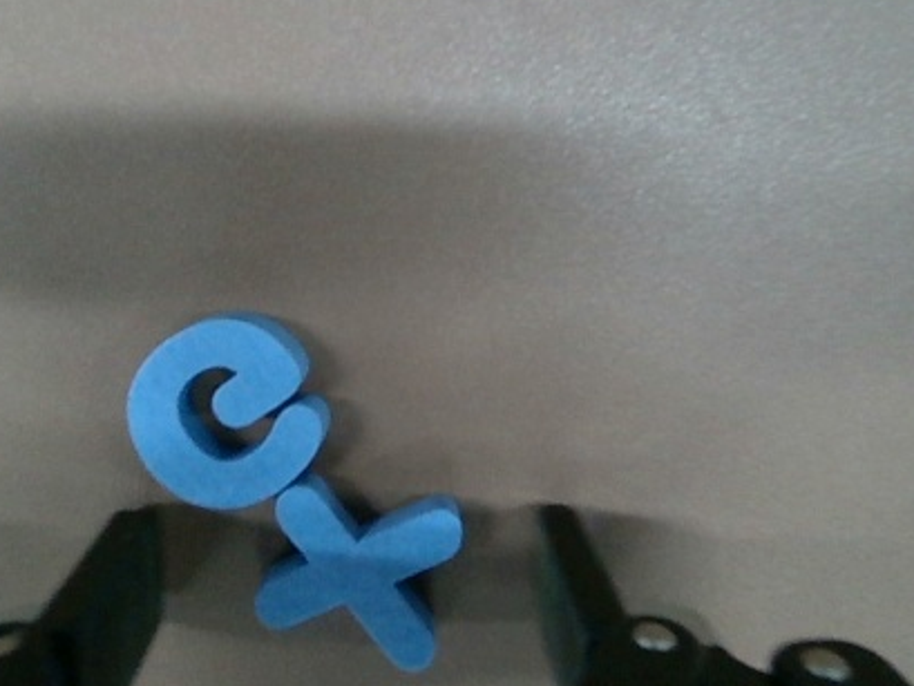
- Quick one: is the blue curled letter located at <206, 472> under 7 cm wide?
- yes
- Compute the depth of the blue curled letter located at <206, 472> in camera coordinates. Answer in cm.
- 14.3 cm
